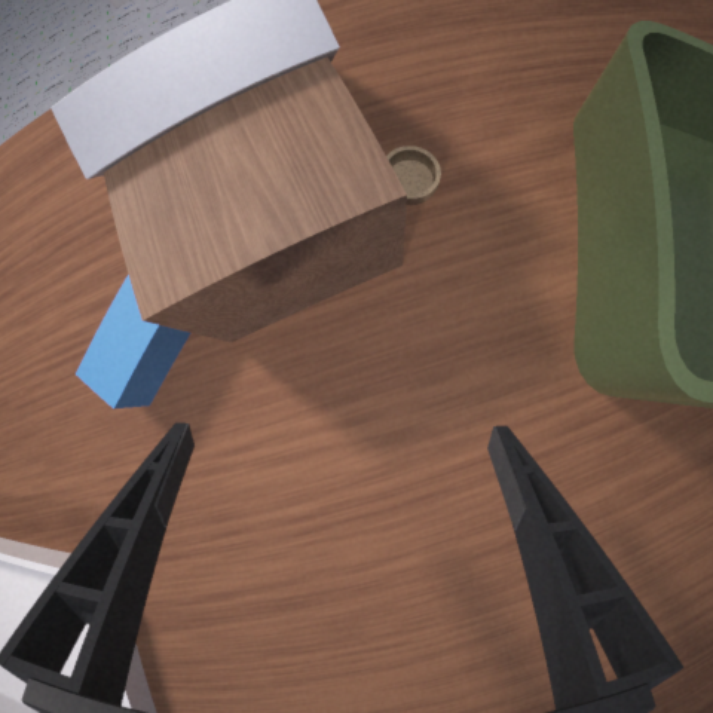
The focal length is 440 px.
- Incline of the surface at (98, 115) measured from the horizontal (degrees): 33
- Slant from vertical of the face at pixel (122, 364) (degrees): 90
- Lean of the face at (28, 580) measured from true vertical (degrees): 90
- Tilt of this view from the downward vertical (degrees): 6
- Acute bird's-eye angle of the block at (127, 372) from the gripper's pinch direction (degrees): 58
